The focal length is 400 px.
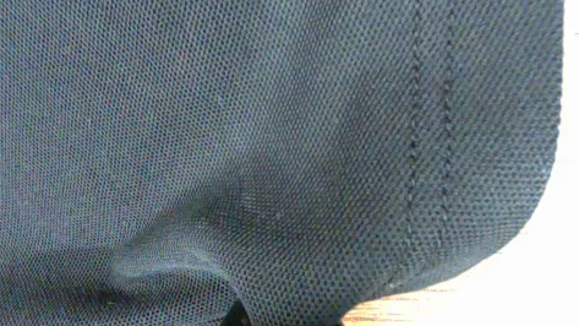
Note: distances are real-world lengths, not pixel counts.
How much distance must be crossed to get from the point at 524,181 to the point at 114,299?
97 millimetres

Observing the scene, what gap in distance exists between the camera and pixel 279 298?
7.3 cm

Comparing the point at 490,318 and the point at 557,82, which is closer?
the point at 557,82

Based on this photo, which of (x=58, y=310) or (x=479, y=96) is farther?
(x=58, y=310)

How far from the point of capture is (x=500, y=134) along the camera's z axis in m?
0.07

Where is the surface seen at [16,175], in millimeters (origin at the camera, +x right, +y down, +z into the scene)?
(-67, 3, 96)

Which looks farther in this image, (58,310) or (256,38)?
(58,310)

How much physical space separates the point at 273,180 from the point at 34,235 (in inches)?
2.64

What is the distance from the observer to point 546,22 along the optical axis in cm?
6.4

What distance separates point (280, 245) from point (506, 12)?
0.06 m

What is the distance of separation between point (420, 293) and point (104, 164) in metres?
0.08

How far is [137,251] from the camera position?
96 millimetres

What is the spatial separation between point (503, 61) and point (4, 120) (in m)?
0.11

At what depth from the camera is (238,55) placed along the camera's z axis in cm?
7.7

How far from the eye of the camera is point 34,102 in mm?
88

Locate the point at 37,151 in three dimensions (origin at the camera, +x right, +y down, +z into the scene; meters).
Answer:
(-0.059, -0.003, 0.092)

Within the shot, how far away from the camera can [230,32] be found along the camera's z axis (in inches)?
2.97

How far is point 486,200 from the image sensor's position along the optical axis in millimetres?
72

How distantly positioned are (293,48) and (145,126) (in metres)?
0.04

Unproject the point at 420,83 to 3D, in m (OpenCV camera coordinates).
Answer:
(0.023, -0.014, 0.070)

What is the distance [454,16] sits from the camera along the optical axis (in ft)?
0.22
